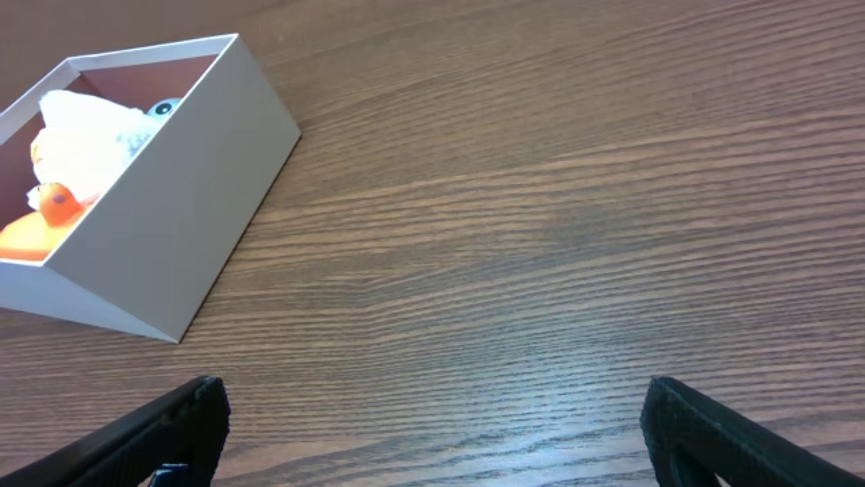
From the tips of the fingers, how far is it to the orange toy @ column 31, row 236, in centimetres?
Estimated at 31.0 centimetres.
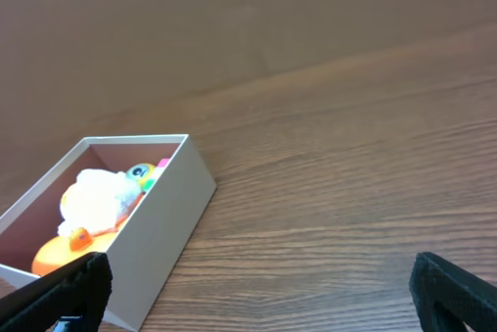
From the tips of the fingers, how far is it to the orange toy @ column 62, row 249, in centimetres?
Estimated at 32.1 centimetres.
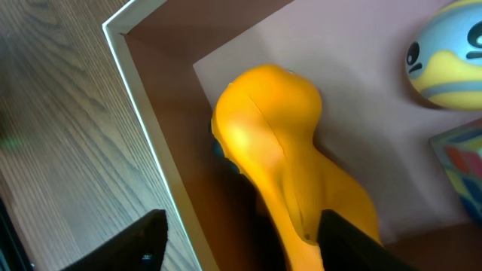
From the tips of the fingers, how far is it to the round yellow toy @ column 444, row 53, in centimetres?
Estimated at 12.3 centimetres.
